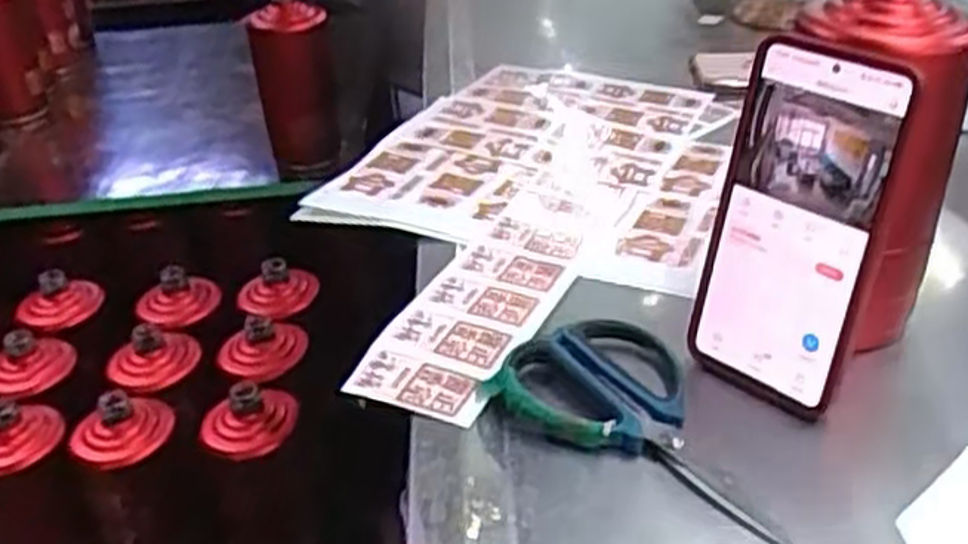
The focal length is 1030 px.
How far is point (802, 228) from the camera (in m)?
0.476
